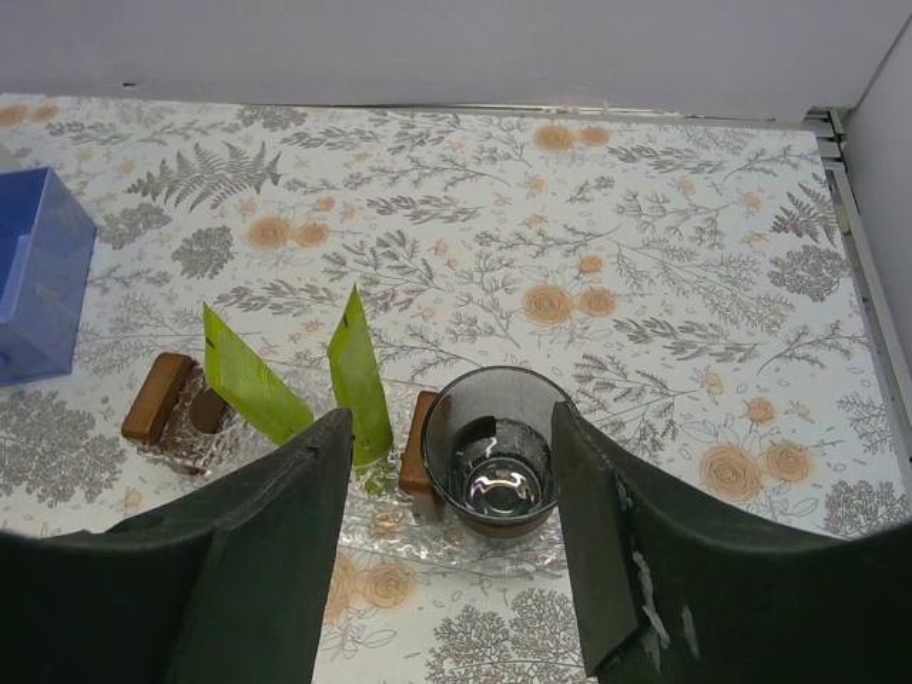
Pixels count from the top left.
[INFO] the brown block at pixel x=144, y=423 grip opening (m): 0.022
[INFO] the brown block at pixel x=144, y=423 tip-to-tip length (m): 0.058
[INFO] measured depth of the brown block at pixel x=144, y=423 (m): 0.327
